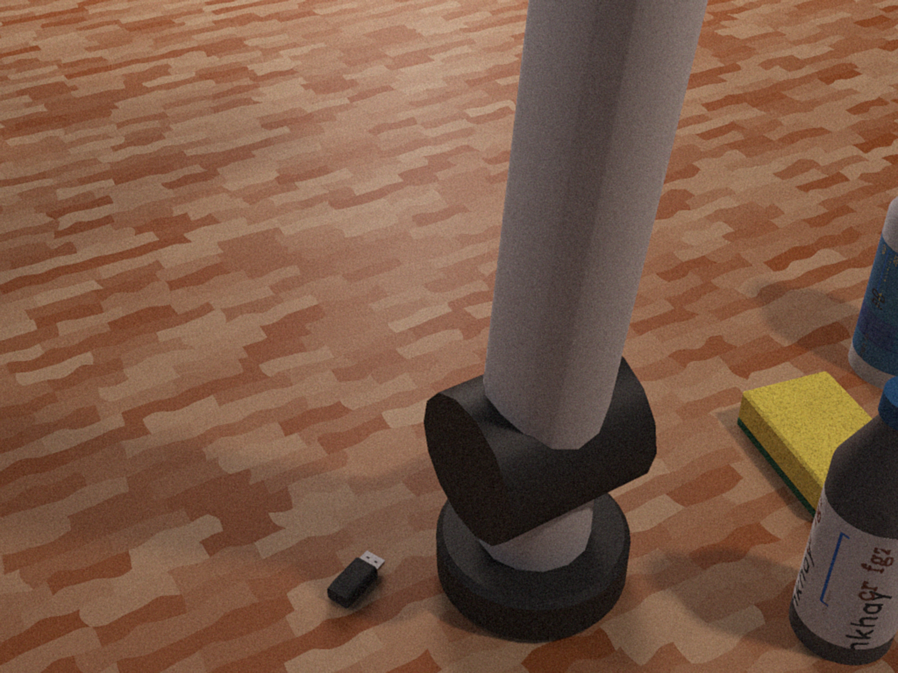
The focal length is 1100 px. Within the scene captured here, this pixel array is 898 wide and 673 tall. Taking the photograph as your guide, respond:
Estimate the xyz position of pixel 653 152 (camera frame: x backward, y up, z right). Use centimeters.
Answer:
(-44.6, 7.4, 8.3)

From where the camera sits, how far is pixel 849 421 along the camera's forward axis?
0.73 meters

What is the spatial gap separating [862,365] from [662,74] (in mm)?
468

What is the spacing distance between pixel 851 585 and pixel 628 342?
30.6 cm

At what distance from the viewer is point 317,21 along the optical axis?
53.34 inches

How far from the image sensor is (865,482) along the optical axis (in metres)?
0.55

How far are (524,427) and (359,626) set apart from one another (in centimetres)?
17.6

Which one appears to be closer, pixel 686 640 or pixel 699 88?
pixel 686 640

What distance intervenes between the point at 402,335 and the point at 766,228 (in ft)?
1.15

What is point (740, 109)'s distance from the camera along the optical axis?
115.7 cm

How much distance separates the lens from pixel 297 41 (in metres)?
1.31

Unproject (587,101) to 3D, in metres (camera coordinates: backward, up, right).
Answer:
(-0.422, 0.090, 0.053)

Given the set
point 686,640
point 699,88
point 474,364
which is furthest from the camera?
point 699,88

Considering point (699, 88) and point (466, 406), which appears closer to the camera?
point (466, 406)

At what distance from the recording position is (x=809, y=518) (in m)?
0.71

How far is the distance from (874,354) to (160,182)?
0.65 m

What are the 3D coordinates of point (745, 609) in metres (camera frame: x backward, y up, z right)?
(-0.650, -0.161, 0.175)

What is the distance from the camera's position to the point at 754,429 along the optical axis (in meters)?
0.75

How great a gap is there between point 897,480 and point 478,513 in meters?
0.21

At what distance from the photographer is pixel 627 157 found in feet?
1.44

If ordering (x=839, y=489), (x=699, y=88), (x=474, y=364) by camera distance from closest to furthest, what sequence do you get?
(x=839, y=489) < (x=474, y=364) < (x=699, y=88)

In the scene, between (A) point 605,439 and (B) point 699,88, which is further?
(B) point 699,88

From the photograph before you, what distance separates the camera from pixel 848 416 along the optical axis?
736 millimetres
